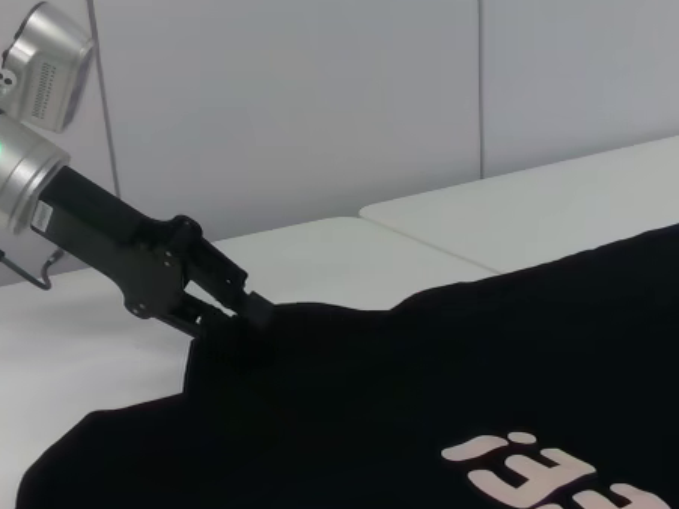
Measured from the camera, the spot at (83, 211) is 54.1 centimeters away.
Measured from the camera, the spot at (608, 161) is 101.8 centimeters away.
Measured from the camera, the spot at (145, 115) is 82.9 centimeters away.
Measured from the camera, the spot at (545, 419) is 48.7 centimeters away.
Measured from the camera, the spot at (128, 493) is 43.5 centimeters away.
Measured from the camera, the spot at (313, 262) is 75.6 centimeters away.
